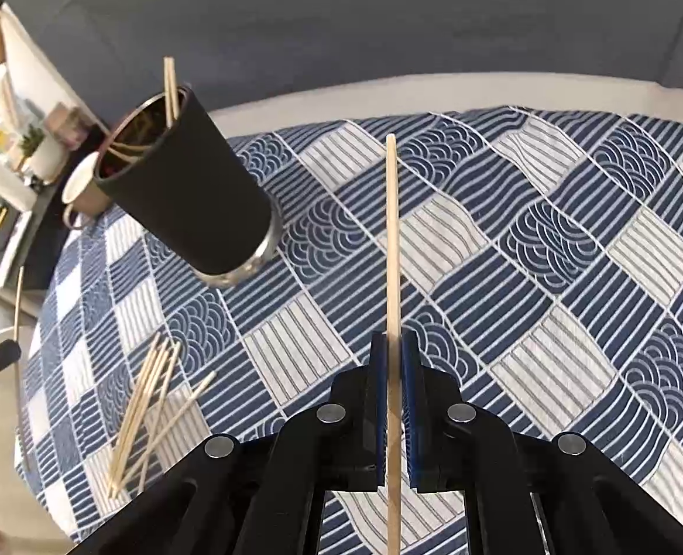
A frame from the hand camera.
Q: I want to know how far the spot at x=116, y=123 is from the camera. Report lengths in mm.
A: 551
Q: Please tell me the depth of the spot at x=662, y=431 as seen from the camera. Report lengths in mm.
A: 167
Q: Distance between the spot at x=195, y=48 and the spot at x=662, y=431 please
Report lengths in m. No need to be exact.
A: 0.64
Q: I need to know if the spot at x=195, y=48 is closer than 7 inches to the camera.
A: nope
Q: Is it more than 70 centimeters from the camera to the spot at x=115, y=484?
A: nope
